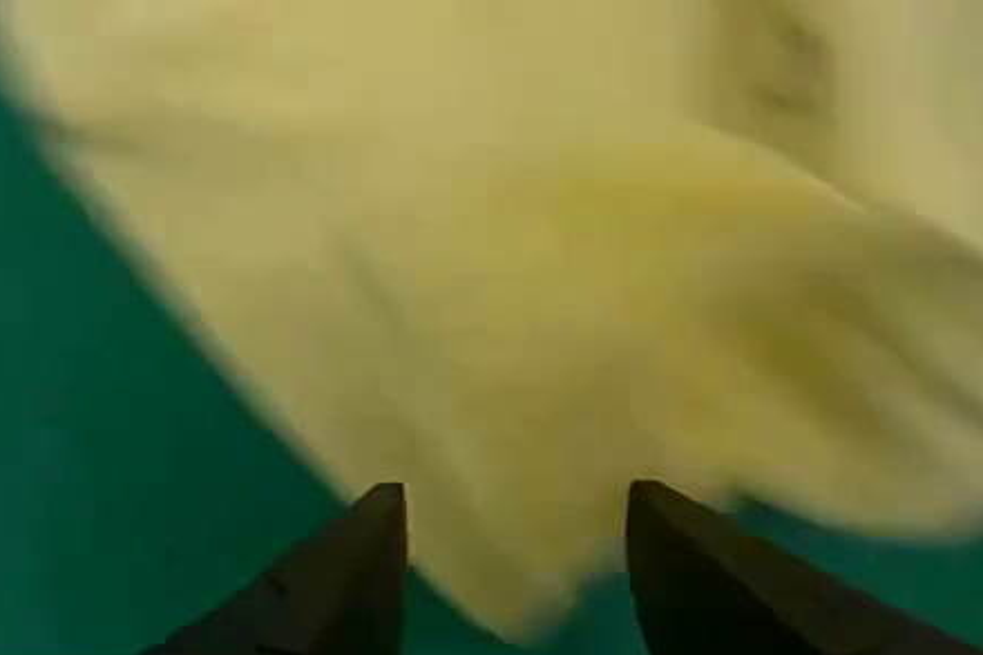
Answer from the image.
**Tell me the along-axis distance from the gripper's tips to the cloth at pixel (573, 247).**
About 4.2 centimeters, forward only.

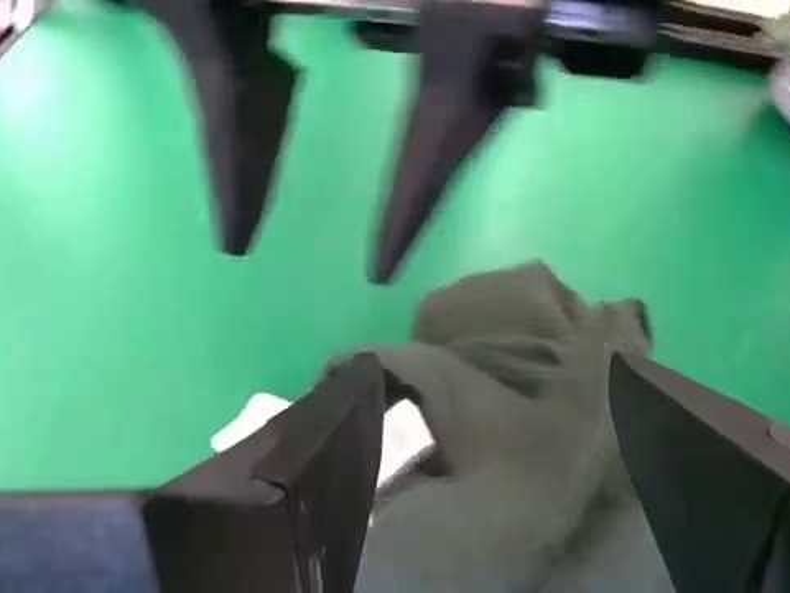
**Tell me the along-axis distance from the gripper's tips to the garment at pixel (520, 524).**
About 8.7 centimeters, forward only.

